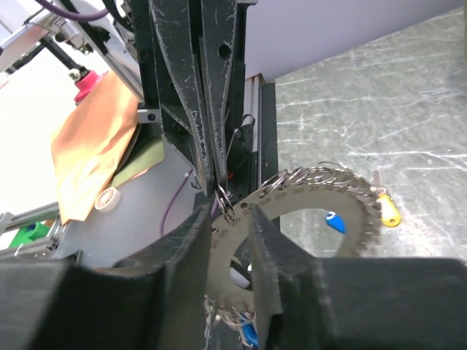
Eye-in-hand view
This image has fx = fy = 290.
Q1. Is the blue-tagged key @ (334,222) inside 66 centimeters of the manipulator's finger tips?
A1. Yes.

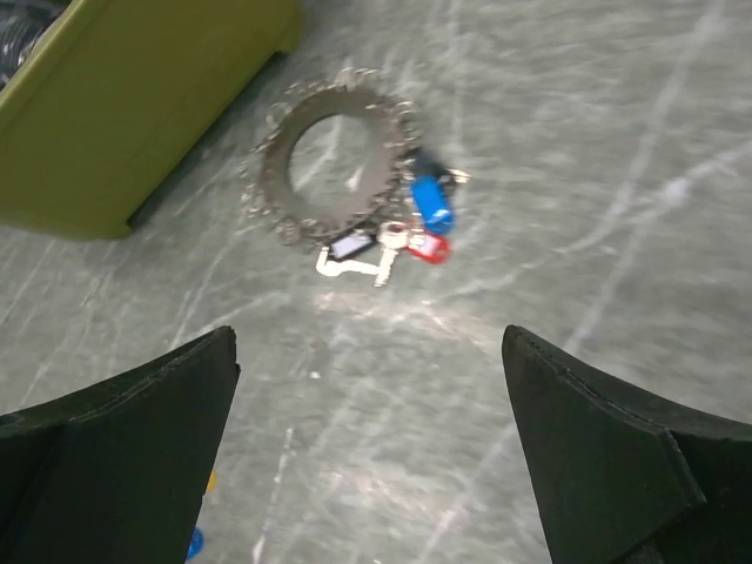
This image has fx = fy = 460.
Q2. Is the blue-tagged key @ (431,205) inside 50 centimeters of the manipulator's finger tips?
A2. Yes.

